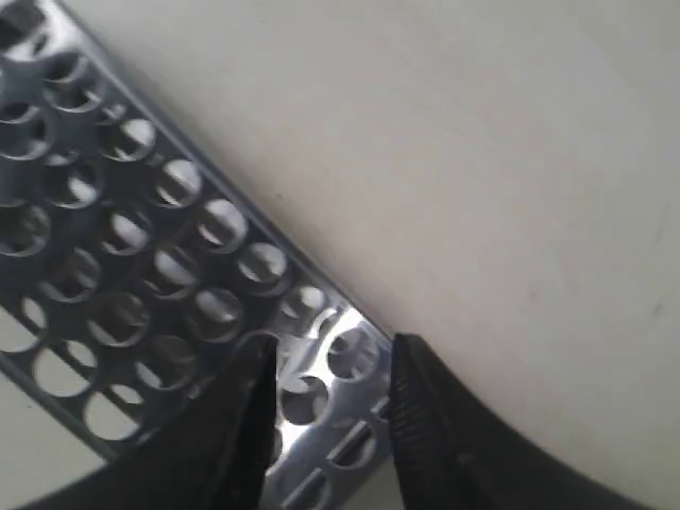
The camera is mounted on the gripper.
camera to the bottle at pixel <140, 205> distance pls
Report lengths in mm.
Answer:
No bottle visible
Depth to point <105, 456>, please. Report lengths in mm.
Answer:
204
